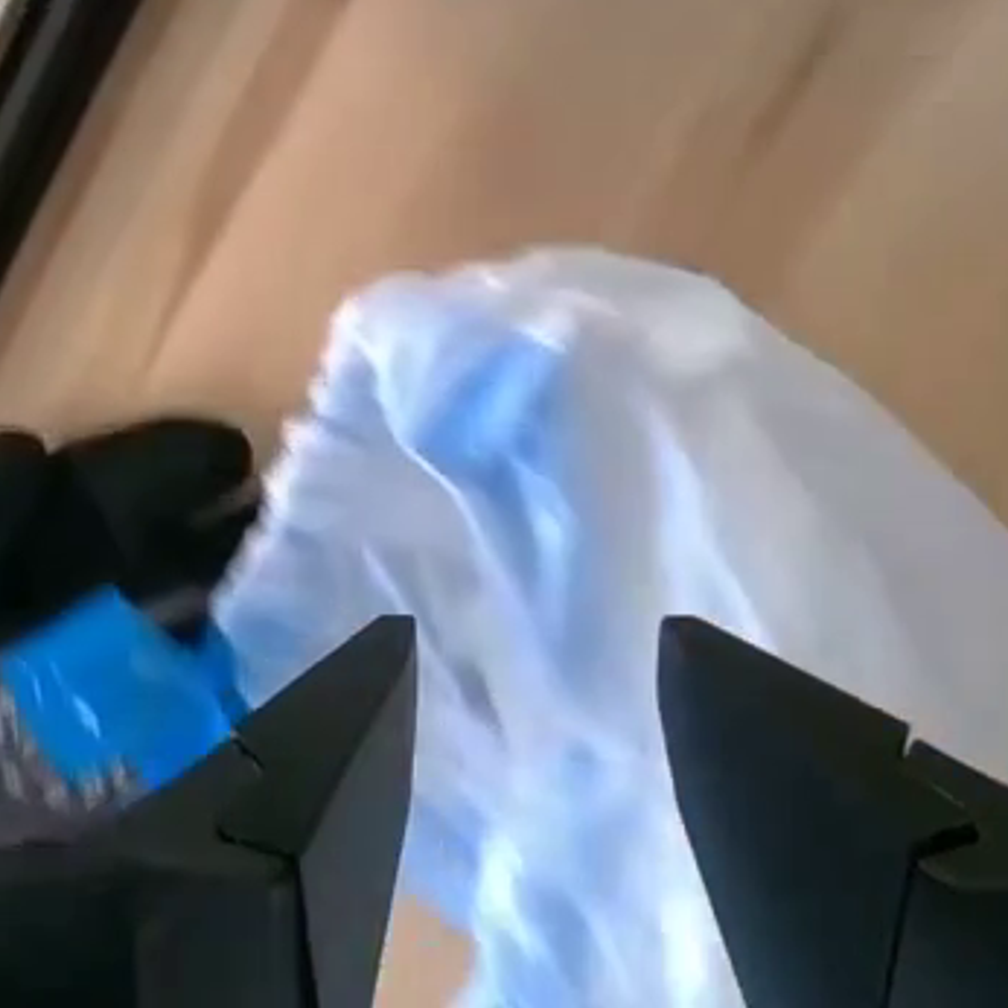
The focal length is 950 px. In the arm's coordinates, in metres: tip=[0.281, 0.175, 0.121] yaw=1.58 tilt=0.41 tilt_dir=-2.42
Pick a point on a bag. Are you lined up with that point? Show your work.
Bag: pixel (578, 467)
Where the gripper would land: (590, 598)
Gap right in the image ≈ -0.002 m
Gap up in the image ≈ 0.022 m
Image right, in the arm's axes = (cos(yaw), sin(yaw)) = (cos(1.58), sin(1.58)) = (-0.009, 1.000)
Image up, in the arm's axes = (-sin(yaw), cos(yaw)) = (-1.000, -0.009)
Move = gap right * image right + gap up * image up = -0.002 * (-0.009, 1.000) + 0.022 * (-1.000, -0.009) = (-0.022, -0.002) m
Goal = tip + move = (0.281, 0.175) + (-0.022, -0.002) = (0.259, 0.173) m
Length of the move = sqrt((-0.022)^2 + (-0.002)^2) = 0.022 m
Lined up (within 0.02 m)? 0.022 >= 0.02, so no
